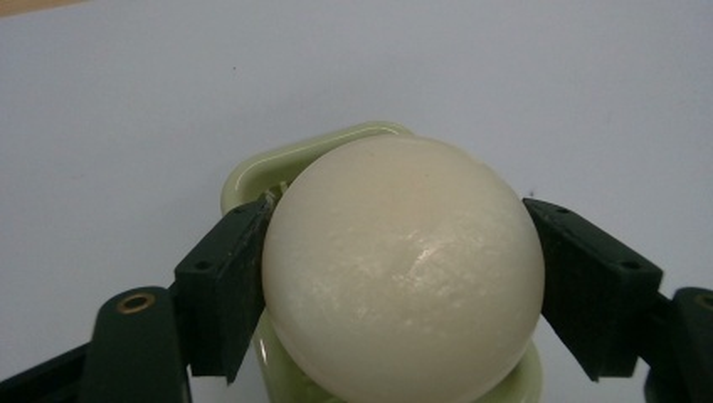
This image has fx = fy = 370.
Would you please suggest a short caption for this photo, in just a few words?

Gripper grasping a cream-white ball

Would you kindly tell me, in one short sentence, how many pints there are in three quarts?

There are six pints in three quarts.

What's the distance from my viewpoint to the cream-white ball seen at (404, 269), in m? Number only.

0.071

Ranking the surface at (49, 289) and the surface at (268, 383) by distance from the camera, which comes out farther?

surface at (49, 289)

How far is it from the surface at (693, 232) over to the surface at (577, 237), in m? Number only.

0.148

Check which of the surface at (703, 183) and the surface at (577, 237) is farther from the camera.

surface at (703, 183)

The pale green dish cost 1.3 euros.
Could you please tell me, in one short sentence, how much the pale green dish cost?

The pale green dish cost 1.3 euros.

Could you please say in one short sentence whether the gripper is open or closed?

The gripper is closed around a round object, with its jaws held apart by it.

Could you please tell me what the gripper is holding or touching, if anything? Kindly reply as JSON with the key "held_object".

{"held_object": "smooth, round, cream-white object"}

